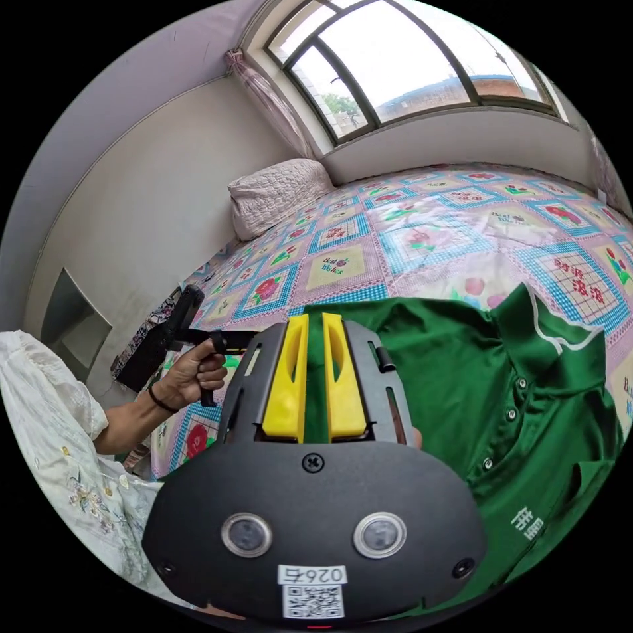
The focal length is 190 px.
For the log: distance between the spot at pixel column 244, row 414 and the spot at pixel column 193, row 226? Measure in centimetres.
Roughly 240.4 centimetres.

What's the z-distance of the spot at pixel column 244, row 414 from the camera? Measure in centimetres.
It's roughly 6.2 centimetres from the lens.

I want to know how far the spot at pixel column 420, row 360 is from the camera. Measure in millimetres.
Close to 219 millimetres.

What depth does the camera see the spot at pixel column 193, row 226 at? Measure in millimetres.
I'd estimate 1718 millimetres.

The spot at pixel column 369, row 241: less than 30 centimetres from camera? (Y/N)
N

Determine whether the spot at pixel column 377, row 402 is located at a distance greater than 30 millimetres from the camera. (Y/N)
Y

